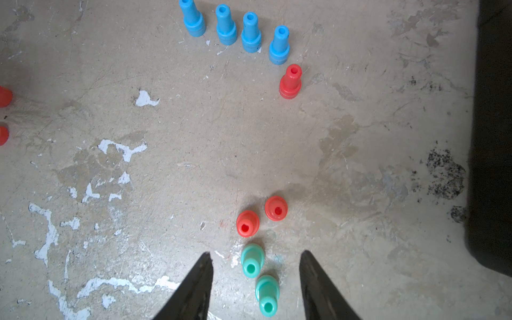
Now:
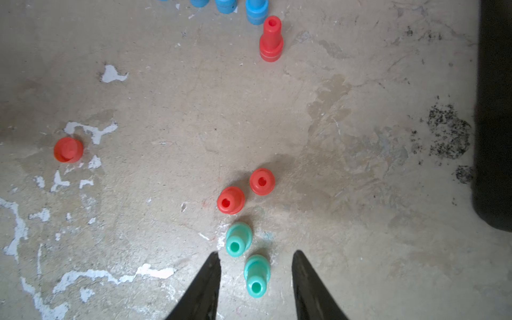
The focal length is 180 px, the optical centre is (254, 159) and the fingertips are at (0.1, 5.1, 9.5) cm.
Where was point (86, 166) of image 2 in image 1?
[115, 181]
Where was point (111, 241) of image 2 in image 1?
[134, 253]
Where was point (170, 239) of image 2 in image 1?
[188, 255]
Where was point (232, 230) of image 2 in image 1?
[247, 252]
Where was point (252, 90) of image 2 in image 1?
[270, 123]
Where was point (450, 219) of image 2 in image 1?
[444, 255]
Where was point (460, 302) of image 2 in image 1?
out of view
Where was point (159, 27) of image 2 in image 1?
[190, 60]
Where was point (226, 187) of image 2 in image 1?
[243, 210]
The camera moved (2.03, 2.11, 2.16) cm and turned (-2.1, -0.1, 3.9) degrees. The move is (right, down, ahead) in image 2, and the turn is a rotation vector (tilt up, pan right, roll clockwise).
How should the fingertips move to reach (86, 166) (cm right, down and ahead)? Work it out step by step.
Same point in image 1: (115, 181)
Lens distortion: small
Without the rotation = (115, 181) rotated by (2.1, 0.1, -3.9) degrees = (118, 184)
Shift in x = 118 - 86 = 32 px
Pixels from centre = 118 - 254 = -136 px
Depth = (focal length * move right - pixels from centre * move ahead) / shift = (180 * 2.03 - (-136) * 2.16) / 32 = (365.4 - (-293.76)) / 32 = 659.16 / 32 = 20.6 cm
Right of the camera ≈ -19.4 cm
Down from the camera ≈ 0.7 cm
From the fingertips = (right, down, depth) - fingertips = (-19.4, 0.7, 20.6) - (0.1, 5.1, 9.5) = (-19.5, -4.4, 11.1) cm
Would closing now pinch that exact spot? no
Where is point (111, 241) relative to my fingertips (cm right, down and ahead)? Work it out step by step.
Same point in image 1: (134, 253)
Lens distortion: small
Without the rotation = (134, 253) rotated by (2.1, 0.1, -3.9) degrees = (143, 252)
Shift in x = 143 - 111 = 32 px
Pixels from centre = 143 - 254 = -111 px
Depth = (focal length * move right - pixels from centre * move ahead) / shift = (180 * 2.03 - (-111) * 2.16) / 32 = (365.4 - (-239.76)) / 32 = 605.16 / 32 = 18.9 cm
Right of the camera ≈ -15.1 cm
Down from the camera ≈ 8.1 cm
From the fingertips = (right, down, depth) - fingertips = (-15.1, 8.1, 18.9) - (0.1, 5.1, 9.5) = (-15.2, 3.0, 9.4) cm
Would closing now pinch that exact spot? no
